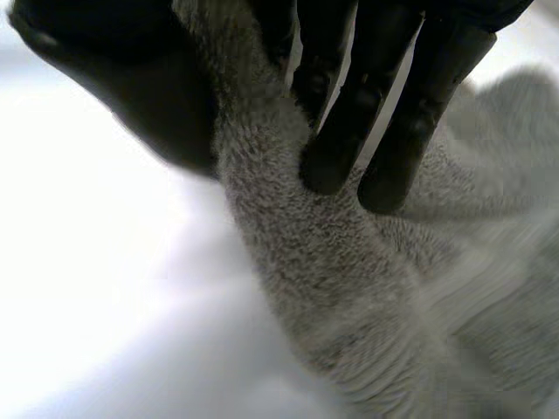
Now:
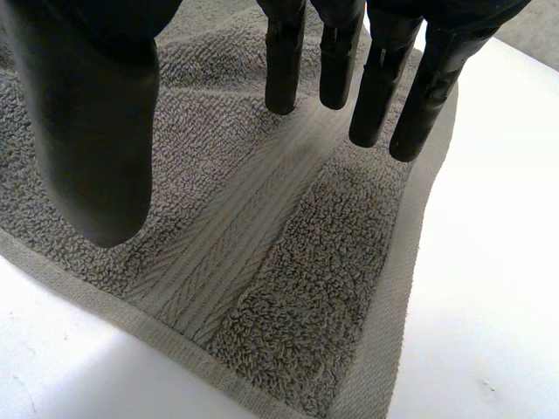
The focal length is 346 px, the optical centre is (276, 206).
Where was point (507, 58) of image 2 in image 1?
out of view
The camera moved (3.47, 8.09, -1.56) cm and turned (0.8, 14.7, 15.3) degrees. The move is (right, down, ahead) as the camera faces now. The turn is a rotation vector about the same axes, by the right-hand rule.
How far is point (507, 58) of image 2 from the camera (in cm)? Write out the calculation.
Match in image 1: out of view, so can't triangulate
Depth ~ 54.2 cm
